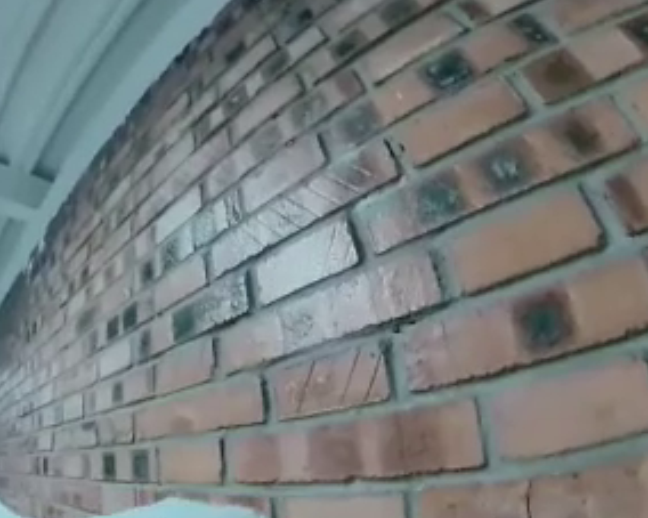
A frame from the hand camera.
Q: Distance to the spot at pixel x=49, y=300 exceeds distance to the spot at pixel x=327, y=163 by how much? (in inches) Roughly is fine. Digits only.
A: 14
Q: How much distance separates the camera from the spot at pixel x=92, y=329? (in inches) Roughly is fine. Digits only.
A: 22
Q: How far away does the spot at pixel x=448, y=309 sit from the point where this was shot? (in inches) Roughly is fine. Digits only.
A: 11
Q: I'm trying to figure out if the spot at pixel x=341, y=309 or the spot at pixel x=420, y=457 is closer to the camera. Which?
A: spot at pixel x=420, y=457
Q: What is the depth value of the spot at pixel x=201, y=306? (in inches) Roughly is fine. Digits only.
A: 16
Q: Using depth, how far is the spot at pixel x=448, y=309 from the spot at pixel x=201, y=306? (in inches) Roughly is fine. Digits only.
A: 11
